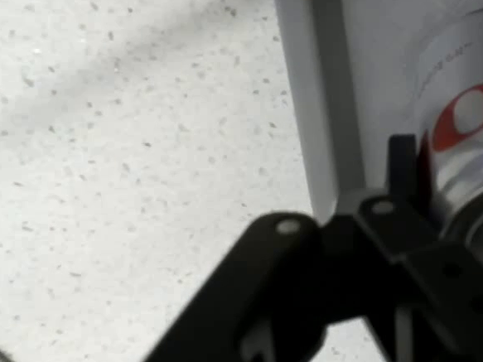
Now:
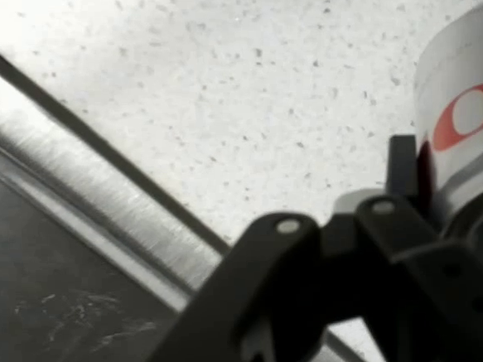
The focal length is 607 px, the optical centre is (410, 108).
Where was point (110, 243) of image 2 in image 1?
out of view
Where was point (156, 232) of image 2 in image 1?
out of view
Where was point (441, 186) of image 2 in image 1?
moved
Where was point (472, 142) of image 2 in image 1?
moved
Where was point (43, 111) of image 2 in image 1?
out of view
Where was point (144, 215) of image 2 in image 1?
out of view
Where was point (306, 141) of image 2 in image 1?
out of view
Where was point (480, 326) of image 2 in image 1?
on the gripper
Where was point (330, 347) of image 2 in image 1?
out of view
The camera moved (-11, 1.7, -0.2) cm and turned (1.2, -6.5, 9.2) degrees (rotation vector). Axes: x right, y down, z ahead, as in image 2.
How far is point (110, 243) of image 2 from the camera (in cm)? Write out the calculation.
In image 1: out of view, so can't triangulate
Depth by eye ≈ 26.4 cm
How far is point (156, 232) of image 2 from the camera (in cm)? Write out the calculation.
In image 1: out of view, so can't triangulate
Depth by eye ≈ 26.1 cm
